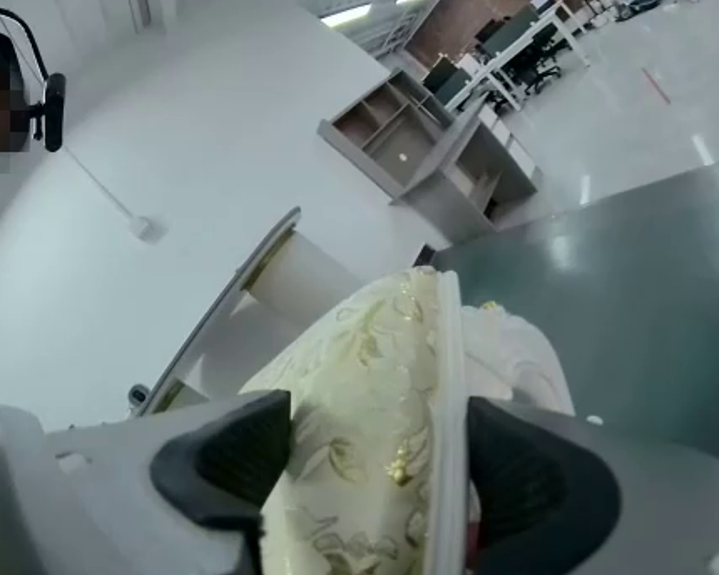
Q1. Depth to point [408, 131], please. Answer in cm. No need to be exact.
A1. I'd estimate 155 cm.

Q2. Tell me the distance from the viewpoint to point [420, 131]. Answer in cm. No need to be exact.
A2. About 158 cm from the camera.

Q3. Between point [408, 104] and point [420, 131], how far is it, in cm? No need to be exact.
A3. I get 21 cm.

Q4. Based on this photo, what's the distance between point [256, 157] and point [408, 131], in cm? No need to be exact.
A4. Just about 104 cm.

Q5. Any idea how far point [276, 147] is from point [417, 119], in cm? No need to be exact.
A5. roughly 100 cm

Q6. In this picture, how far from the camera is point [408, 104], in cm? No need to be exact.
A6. About 148 cm from the camera.

